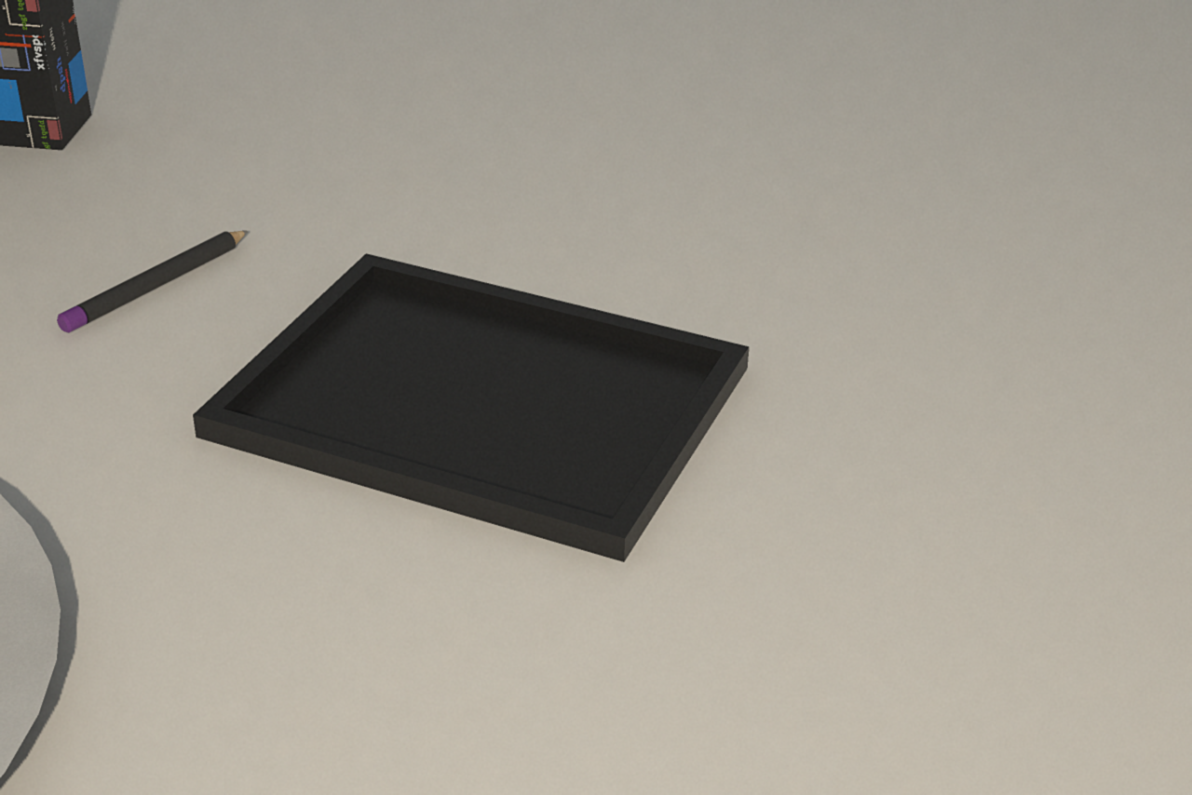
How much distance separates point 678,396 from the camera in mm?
639

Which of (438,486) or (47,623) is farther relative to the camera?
(438,486)

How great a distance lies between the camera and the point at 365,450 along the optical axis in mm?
596

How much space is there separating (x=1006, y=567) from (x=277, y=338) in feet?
0.924

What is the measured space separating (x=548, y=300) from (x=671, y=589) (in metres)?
0.165

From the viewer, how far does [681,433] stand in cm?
60.8

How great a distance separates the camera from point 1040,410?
0.641 metres

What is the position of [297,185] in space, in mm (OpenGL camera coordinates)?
(-134, 95, -774)

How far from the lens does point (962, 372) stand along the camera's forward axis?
66.1 cm

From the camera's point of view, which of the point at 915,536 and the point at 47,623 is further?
the point at 915,536

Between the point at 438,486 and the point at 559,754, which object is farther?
the point at 438,486

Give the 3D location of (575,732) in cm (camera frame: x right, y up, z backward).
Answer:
(-0.6, -9.8, -50.3)

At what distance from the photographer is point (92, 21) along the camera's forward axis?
3.016ft

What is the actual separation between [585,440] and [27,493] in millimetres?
194

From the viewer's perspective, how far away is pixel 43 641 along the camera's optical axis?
0.507 m

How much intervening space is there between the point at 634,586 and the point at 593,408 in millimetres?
96

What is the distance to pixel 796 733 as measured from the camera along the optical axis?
504 mm
